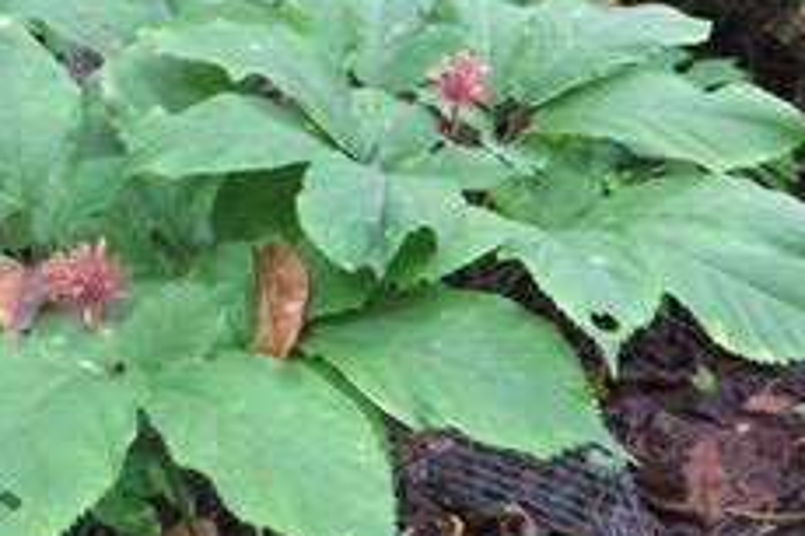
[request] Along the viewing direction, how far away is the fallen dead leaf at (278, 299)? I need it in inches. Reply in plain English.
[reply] I'd estimate 30.0in.
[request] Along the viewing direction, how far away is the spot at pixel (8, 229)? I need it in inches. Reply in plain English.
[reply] I'd estimate 32.3in.
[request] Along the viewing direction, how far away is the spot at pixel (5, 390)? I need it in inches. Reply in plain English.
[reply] I'd estimate 26.9in.
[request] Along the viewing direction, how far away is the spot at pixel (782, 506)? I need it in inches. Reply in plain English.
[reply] I'd estimate 42.9in.
